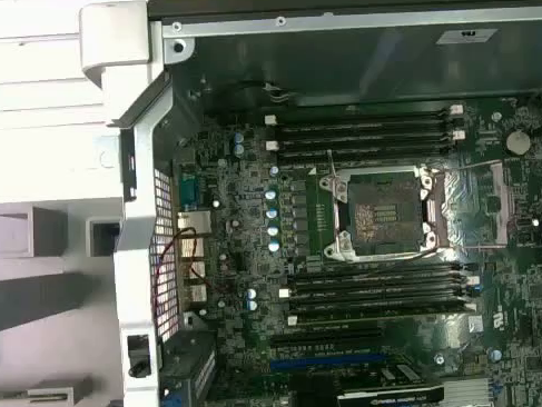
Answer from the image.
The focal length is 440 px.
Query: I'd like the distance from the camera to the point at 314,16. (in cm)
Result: 21.6 cm
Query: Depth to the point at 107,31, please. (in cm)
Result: 21.6 cm
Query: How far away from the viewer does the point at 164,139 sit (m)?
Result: 0.267 m
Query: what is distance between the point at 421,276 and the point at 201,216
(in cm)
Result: 18.1 cm
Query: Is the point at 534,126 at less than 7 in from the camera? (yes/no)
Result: no
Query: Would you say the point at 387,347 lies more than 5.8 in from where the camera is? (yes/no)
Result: yes
